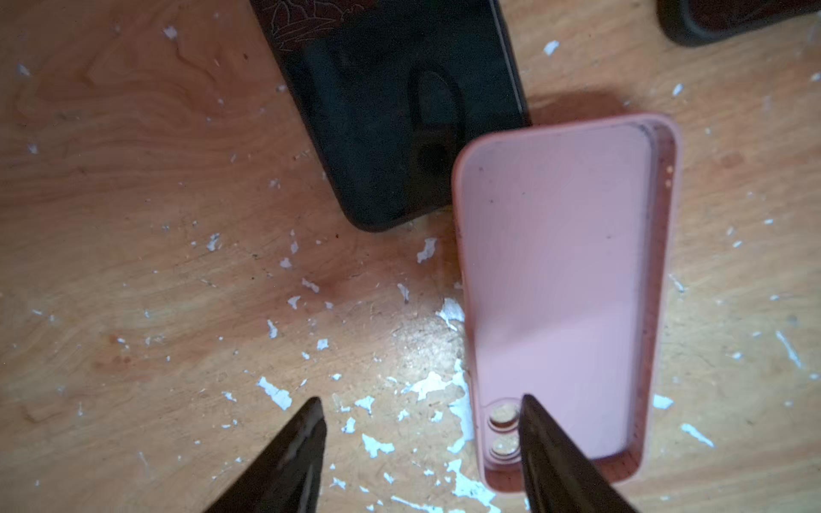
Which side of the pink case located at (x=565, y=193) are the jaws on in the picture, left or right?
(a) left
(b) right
a
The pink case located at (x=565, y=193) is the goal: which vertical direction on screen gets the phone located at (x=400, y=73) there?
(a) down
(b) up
a
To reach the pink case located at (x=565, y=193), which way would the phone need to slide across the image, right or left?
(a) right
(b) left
a
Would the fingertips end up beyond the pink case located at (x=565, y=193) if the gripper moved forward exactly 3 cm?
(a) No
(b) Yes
a
